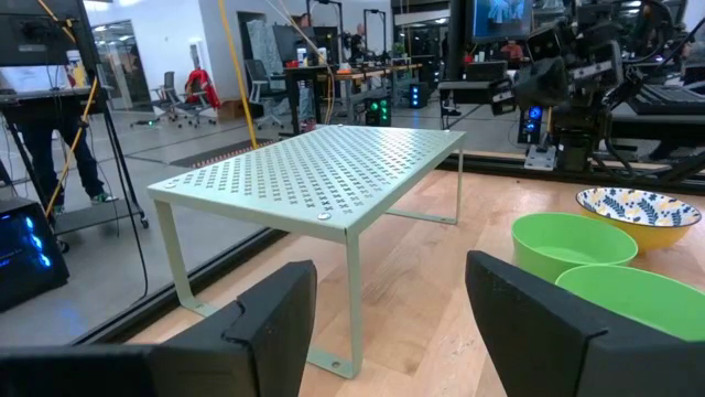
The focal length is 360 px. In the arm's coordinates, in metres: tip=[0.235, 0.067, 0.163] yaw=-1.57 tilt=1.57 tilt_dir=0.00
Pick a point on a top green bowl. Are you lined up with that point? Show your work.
Top green bowl: pixel (564, 242)
Going straight down, the gripper lands: below the image
Error right in the image ~ 0.242 m
Error up in the image ~ 0.296 m
Image right, in the arm's axes = (cos(yaw), sin(yaw)) = (cos(-1.57), sin(-1.57)) = (0.001, -1.000)
Image up, in the arm's axes = (-sin(yaw), cos(yaw)) = (1.000, 0.001)
Move = error right * image right + error up * image up = 0.242 * (0.001, -1.000) + 0.296 * (1.000, 0.001) = (0.296, -0.242) m
Target = tip + move = (0.235, 0.067) + (0.296, -0.242) = (0.531, -0.175) m
Distance to move = sqrt(0.296**2 + (-0.242)**2) = 0.382 m
Lined up (within 0.02 m)? 0.382 >= 0.02, so no
